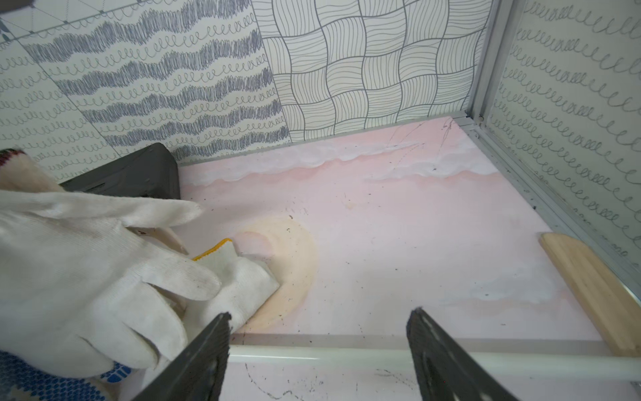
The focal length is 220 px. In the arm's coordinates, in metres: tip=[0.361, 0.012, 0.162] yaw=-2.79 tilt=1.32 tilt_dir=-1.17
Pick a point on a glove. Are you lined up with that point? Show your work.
Glove: pixel (81, 302)
Where the gripper would land, going straight down: (349, 396)
Offset right in the image ≈ -0.196 m
Offset up in the image ≈ 0.040 m
Image right, in the arm's axes = (cos(yaw), sin(yaw)) = (cos(-2.79), sin(-2.79)) = (-0.939, -0.344)
Image up, in the arm's axes = (-sin(yaw), cos(yaw)) = (0.344, -0.939)
Move = offset right × image right + offset up × image up = -0.196 × (-0.939, -0.344) + 0.040 × (0.344, -0.939) = (0.198, 0.030) m
Target = tip + move = (0.361, 0.012) + (0.198, 0.030) = (0.559, 0.042) m
Distance to move = √(0.198² + 0.030²) = 0.200 m
Lined up (within 0.02 m)? 0.200 ≥ 0.02, so no
